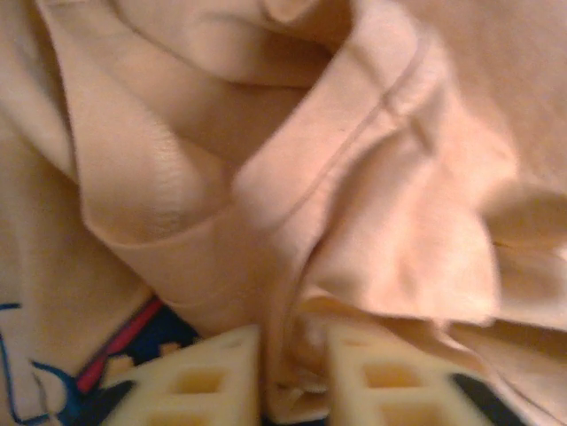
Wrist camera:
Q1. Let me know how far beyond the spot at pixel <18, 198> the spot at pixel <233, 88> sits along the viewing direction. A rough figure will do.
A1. 0.03 m behind.

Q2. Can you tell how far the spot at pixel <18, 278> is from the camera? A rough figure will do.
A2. It's roughly 0.09 m from the lens.

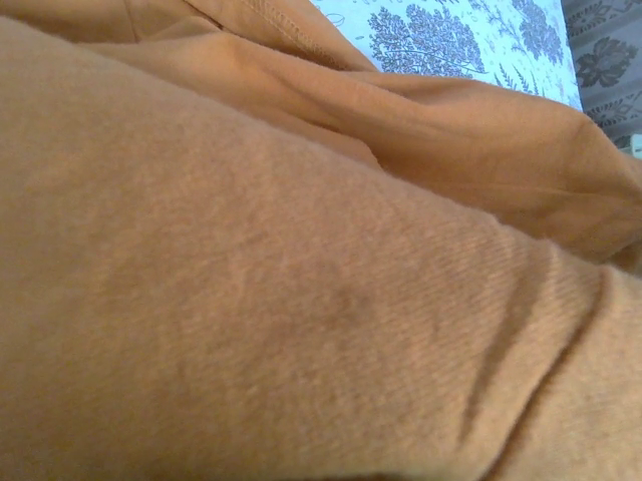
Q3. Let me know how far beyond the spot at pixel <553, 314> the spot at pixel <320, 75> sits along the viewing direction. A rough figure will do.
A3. 0.06 m behind.

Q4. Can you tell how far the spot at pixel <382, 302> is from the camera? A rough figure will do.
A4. It's roughly 0.06 m from the lens.

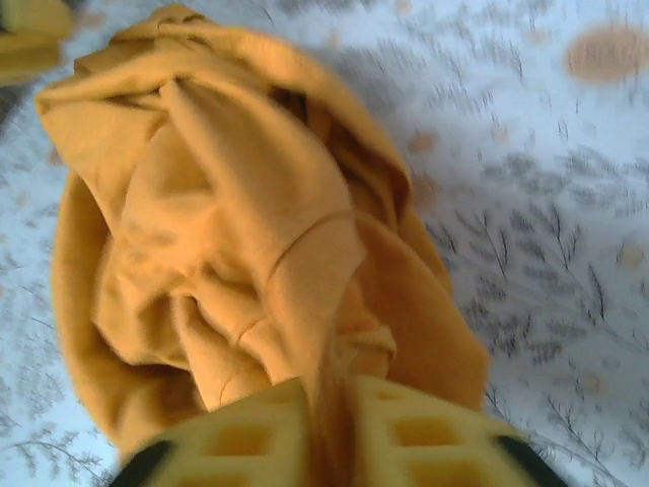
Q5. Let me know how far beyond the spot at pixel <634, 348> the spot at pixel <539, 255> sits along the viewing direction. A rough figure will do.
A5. 0.03 m behind.

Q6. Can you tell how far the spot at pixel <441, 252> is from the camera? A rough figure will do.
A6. It's roughly 0.24 m from the lens.

